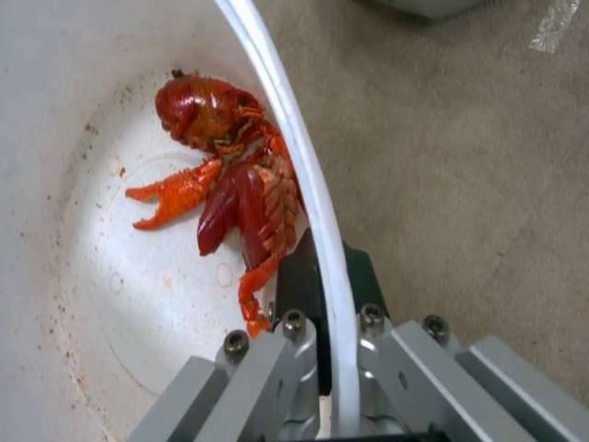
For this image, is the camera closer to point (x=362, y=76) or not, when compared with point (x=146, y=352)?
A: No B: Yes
A
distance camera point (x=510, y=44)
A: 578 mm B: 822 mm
A
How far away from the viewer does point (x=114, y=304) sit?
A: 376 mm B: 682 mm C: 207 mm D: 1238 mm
C
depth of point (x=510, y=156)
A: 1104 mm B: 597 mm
B
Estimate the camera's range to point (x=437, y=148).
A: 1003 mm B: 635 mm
B
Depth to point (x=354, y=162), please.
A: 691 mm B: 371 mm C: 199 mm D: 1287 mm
A
